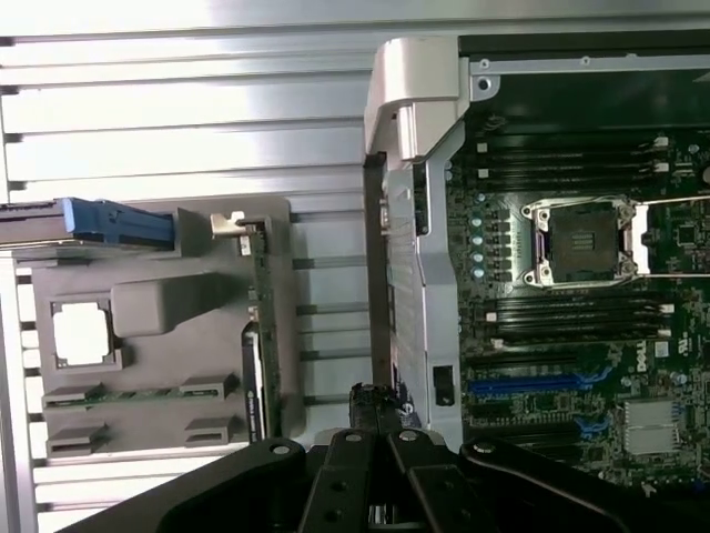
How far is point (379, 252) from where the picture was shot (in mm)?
360

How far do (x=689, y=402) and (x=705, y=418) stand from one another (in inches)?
0.78

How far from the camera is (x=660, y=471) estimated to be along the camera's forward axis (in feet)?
1.22

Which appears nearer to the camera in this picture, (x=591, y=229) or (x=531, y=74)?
(x=531, y=74)

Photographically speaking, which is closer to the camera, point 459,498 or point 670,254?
point 459,498

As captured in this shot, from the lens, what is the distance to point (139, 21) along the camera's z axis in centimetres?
36.5

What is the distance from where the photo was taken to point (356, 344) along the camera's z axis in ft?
1.25

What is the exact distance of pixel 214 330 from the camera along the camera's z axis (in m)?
0.37

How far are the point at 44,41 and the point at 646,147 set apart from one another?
0.51 metres

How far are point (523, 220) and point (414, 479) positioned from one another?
0.31 metres

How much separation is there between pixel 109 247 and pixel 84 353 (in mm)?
145

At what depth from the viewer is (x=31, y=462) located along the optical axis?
1.231 ft

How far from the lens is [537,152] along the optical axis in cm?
35.7

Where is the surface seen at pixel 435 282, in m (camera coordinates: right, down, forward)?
(0.039, 0.005, 0.211)

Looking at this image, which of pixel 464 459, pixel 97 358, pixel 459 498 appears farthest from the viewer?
pixel 97 358

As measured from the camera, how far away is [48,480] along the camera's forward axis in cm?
37.7

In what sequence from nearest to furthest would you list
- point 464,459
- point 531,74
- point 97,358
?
point 464,459 → point 531,74 → point 97,358

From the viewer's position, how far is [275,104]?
1.214 ft

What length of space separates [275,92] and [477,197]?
191mm

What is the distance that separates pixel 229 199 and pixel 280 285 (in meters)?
0.09

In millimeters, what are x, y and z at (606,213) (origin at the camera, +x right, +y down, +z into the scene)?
(210, -48, 360)

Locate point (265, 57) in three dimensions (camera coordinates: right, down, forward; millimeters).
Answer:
(-75, -182, 369)

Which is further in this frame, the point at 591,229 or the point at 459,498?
the point at 591,229
